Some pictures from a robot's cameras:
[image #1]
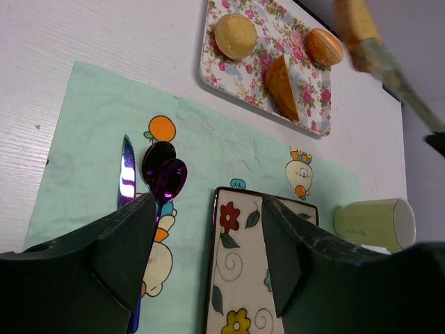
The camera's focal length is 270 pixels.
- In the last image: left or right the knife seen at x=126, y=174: left
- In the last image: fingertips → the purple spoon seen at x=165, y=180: 168 mm
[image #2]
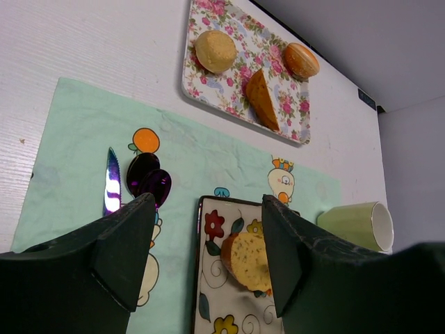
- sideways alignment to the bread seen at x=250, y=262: right: 50 mm
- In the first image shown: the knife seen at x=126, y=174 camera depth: 304 mm
